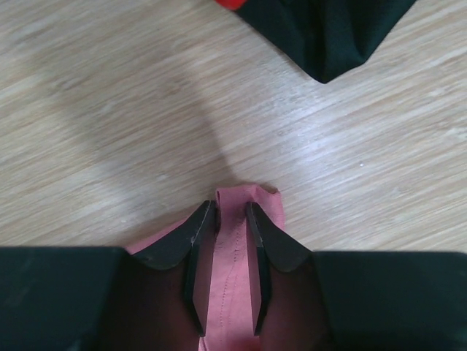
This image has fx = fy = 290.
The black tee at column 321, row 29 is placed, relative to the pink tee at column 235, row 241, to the right in this shot.
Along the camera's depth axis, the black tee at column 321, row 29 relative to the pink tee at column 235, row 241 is closer.
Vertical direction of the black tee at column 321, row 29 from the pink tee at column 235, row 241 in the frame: up
